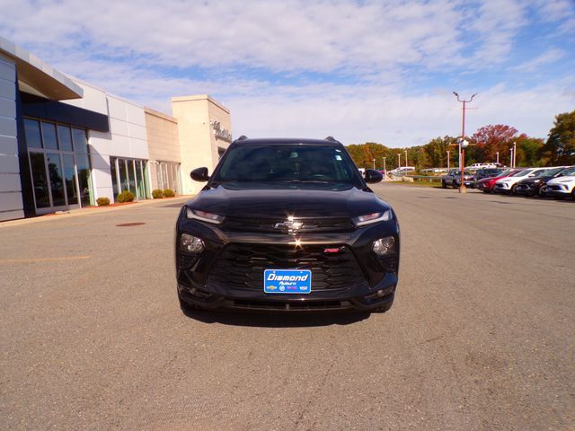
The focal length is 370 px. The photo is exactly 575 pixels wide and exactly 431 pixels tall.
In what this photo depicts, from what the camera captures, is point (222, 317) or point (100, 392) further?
point (222, 317)

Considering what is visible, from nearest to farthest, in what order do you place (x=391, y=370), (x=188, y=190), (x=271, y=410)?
(x=271, y=410) < (x=391, y=370) < (x=188, y=190)

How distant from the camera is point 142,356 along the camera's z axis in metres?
2.74

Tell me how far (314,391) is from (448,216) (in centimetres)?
1014

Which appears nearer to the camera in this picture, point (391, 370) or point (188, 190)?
point (391, 370)

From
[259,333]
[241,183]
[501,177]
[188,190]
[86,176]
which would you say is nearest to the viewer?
[259,333]

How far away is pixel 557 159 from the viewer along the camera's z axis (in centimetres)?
5662

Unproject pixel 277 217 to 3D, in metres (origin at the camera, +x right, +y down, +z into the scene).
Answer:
(-0.08, 0.02, 2.74)

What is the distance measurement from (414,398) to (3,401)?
2.50 m

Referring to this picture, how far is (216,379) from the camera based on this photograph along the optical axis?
7.98ft

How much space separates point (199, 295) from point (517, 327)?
2735 mm

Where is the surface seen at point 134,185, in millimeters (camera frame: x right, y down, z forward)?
(-10102, -1985, 24078)

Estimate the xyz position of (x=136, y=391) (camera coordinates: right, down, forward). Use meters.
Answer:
(-0.95, 1.11, 2.30)

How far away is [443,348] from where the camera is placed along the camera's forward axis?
283cm

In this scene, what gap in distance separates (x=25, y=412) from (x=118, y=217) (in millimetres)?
11692

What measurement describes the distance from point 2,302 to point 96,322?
60.6 inches

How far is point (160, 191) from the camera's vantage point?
2562 centimetres

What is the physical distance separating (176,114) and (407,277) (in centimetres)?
3330

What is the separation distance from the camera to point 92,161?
19.5 m

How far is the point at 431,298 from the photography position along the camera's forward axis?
12.9 ft

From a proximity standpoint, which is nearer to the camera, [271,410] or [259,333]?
[271,410]

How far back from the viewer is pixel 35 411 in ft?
6.93

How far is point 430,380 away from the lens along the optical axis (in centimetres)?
241
